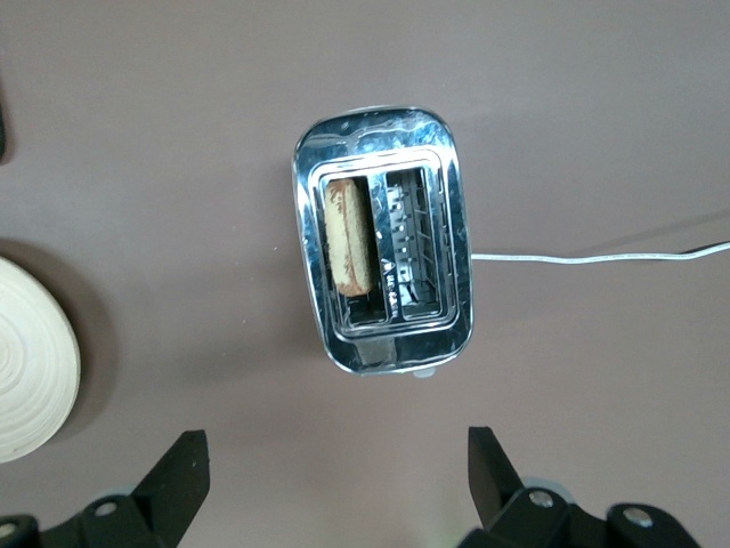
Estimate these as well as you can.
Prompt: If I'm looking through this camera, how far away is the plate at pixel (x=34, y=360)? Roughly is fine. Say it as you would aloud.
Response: Fifty-nine centimetres

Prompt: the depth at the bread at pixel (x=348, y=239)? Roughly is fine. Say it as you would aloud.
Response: Forty-one centimetres

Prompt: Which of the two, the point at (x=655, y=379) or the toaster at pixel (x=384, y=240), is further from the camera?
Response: The point at (x=655, y=379)

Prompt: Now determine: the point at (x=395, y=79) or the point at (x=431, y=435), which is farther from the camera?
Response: The point at (x=431, y=435)

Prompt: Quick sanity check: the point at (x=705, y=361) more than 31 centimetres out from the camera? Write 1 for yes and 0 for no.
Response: 1

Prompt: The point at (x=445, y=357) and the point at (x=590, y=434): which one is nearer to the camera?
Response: The point at (x=445, y=357)

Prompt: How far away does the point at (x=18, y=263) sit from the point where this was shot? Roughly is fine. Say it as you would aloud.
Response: Fifty-eight centimetres

